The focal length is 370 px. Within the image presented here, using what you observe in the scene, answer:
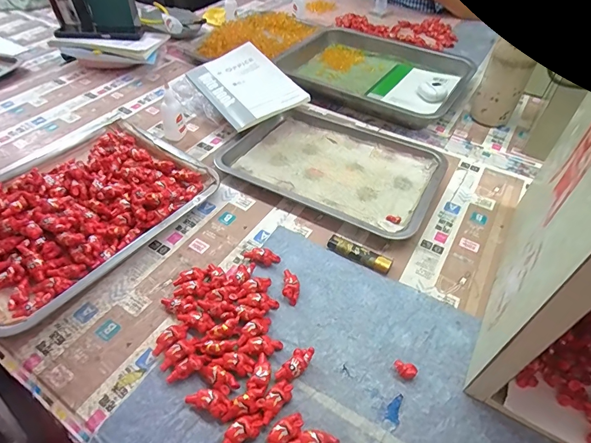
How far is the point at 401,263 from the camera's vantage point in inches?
17.59

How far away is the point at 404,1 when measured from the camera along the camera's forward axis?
99.9 centimetres

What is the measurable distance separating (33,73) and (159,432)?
2.768ft

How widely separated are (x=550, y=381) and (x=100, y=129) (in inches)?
26.68

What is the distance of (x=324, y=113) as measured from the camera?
68.2 centimetres

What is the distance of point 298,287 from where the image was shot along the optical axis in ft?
1.345

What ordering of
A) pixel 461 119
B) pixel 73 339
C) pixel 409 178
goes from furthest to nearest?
pixel 461 119, pixel 409 178, pixel 73 339

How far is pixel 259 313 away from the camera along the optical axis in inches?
15.02

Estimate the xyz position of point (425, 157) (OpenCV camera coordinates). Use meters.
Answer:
(0.202, -0.100, 0.573)

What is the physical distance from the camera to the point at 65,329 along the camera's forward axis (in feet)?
1.257

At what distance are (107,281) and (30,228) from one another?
0.345 ft

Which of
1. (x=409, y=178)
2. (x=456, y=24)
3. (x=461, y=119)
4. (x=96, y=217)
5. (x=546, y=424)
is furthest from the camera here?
(x=456, y=24)

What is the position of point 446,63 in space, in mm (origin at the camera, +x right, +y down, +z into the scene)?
(310, -323, 753)

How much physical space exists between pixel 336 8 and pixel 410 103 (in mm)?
510

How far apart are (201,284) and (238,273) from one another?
4.3 cm

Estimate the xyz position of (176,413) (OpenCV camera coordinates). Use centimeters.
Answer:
(-10.6, 17.1, 32.9)

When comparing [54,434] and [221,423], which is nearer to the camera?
[221,423]

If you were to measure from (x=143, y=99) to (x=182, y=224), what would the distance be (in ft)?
1.157

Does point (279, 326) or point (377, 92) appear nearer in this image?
point (279, 326)

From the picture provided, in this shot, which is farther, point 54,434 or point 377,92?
point 377,92

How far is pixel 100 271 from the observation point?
41.1cm

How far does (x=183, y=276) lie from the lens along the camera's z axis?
16.45 inches

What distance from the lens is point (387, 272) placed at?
1.427 feet
